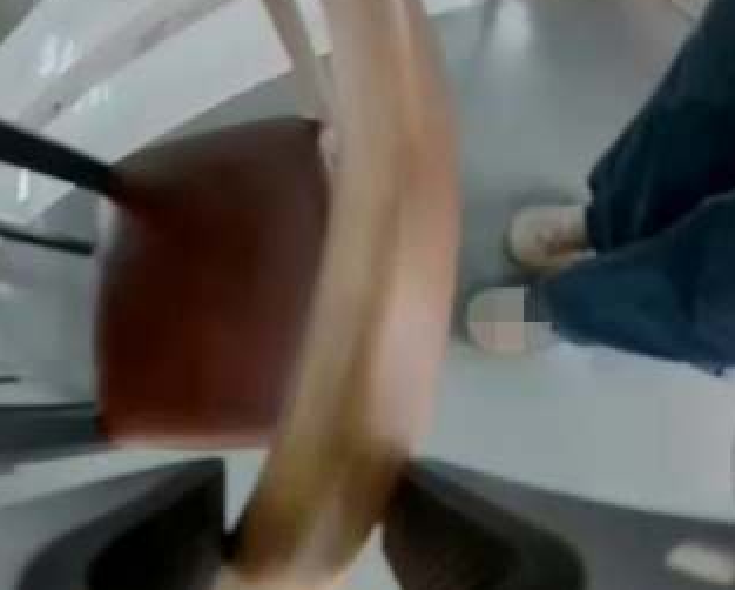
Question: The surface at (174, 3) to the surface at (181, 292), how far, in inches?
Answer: approx. 28.4 in

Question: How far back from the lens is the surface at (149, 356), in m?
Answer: approx. 0.351 m

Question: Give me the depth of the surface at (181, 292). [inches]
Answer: approx. 14.2 in

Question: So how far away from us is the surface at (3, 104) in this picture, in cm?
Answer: approx. 60.7 cm

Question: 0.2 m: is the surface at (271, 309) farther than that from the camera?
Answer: yes

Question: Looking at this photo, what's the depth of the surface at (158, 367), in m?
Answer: approx. 0.349 m

